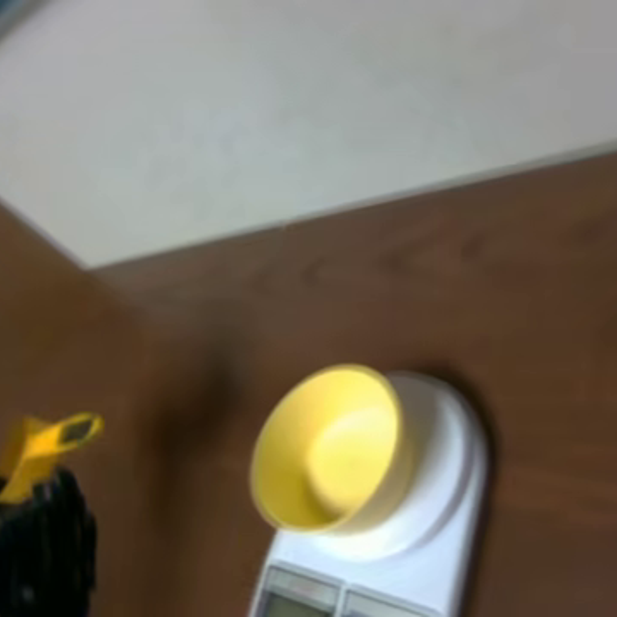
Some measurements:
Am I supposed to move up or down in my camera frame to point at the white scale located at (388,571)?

down

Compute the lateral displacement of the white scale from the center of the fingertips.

right 26 mm

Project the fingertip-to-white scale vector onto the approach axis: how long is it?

188 mm

